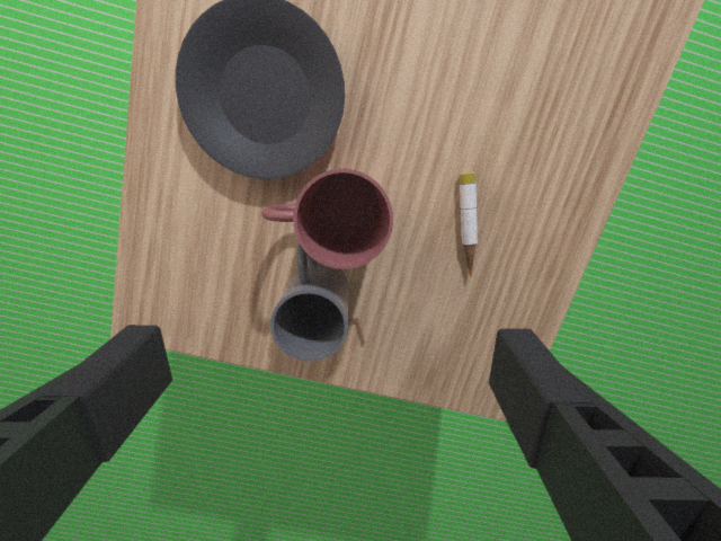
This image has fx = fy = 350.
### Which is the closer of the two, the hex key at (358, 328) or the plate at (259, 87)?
plate

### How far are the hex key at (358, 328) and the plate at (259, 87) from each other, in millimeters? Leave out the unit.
288

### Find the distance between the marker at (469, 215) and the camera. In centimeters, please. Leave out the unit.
38.2

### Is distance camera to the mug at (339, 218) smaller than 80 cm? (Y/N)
Y

